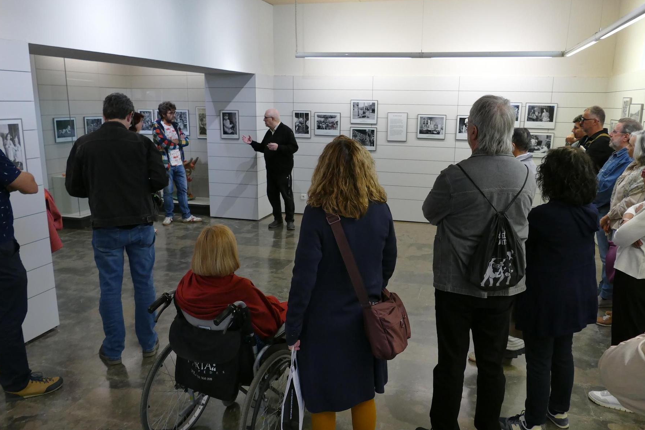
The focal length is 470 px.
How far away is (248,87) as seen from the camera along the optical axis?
7.57m

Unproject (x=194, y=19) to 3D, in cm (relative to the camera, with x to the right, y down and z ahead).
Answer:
(-155, -236, 582)

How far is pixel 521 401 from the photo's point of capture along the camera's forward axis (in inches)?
119

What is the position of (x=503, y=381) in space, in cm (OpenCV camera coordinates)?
(92, 85, 236)

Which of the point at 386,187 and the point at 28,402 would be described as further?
the point at 386,187

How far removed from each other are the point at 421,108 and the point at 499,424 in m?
5.99

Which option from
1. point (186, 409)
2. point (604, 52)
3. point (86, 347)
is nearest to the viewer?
point (186, 409)

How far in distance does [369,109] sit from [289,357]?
19.6 feet

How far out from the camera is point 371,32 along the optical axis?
7.71m

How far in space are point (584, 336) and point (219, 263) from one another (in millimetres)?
3227

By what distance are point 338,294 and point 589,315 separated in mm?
1418

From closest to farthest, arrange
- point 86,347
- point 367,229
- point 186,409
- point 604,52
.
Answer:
point 367,229, point 186,409, point 86,347, point 604,52

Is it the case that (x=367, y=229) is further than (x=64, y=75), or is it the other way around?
(x=64, y=75)

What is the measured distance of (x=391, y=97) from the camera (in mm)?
7763

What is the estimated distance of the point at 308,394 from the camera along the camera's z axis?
2081mm

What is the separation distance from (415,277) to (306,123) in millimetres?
3927

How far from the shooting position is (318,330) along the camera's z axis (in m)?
2.01

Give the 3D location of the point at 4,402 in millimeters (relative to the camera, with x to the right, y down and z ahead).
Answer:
(-1999, 1184, 3023)

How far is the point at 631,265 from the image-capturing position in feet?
9.13

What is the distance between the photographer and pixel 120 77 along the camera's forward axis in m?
8.28

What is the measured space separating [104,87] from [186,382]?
6.83 meters

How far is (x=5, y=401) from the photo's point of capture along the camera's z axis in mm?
3033
